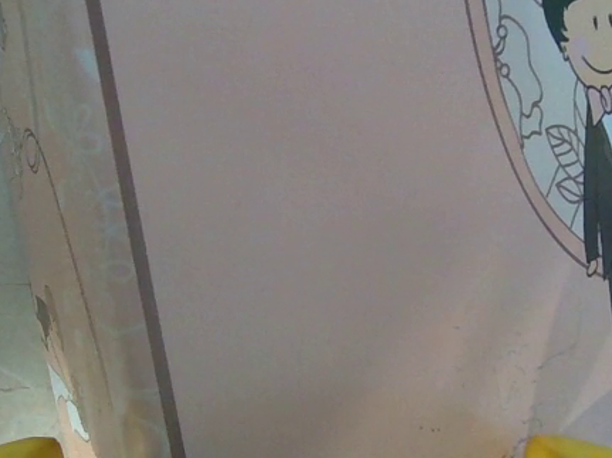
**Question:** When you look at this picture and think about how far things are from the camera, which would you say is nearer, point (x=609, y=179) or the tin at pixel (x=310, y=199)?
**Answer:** the tin at pixel (x=310, y=199)

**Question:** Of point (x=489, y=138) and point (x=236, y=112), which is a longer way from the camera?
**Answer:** point (x=489, y=138)

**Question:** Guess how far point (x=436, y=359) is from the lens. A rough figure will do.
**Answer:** around 8 cm

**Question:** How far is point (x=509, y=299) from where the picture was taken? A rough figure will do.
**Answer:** around 9 cm

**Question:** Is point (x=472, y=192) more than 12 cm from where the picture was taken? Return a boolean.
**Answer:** false

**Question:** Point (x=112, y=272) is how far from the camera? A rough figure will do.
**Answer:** around 6 cm

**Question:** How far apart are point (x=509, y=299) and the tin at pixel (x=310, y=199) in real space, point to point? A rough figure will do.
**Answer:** around 4 cm

